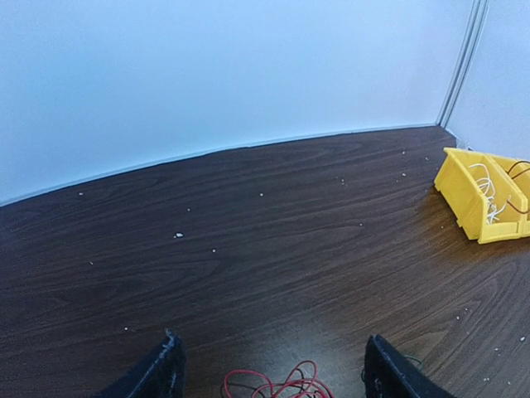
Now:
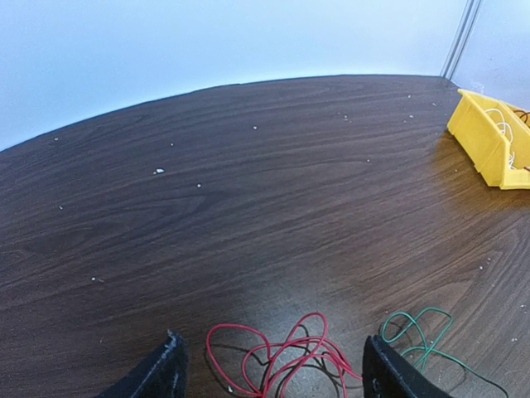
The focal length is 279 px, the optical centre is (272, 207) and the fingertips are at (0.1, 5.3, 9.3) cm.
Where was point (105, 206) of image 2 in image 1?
[132, 265]
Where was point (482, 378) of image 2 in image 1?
out of view
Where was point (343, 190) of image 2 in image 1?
[337, 254]
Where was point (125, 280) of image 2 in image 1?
[154, 331]
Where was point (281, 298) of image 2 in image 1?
[282, 348]
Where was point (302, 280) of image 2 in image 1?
[299, 333]
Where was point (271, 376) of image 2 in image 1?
out of view
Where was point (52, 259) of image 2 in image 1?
[87, 309]
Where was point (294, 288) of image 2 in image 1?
[293, 340]
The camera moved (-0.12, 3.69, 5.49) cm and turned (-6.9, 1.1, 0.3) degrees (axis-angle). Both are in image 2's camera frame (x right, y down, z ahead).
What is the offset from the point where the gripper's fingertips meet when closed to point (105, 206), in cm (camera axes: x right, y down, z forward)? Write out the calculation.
Match in image 1: (132, 265)
Lens distortion: too large to triangulate
Depth ≈ 26.2 cm
Right of the camera ≈ -17.8 cm
Down from the camera ≈ 0.0 cm
From the fingertips = (right, down, depth) − fingertips = (-17.8, 0.0, 26.2) − (0.1, 5.3, 9.3) = (-17.9, -5.3, 16.9) cm
Between the fingers? no
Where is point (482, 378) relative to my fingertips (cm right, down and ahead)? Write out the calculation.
Match in image 1: out of view, so can't triangulate
Depth ≈ 17.0 cm
Right of the camera ≈ 19.2 cm
Down from the camera ≈ 15.6 cm
From the fingertips = (right, down, depth) − fingertips = (19.2, 15.6, 17.0) − (0.1, 5.3, 9.3) = (19.1, 10.3, 7.7) cm
Between the fingers? no
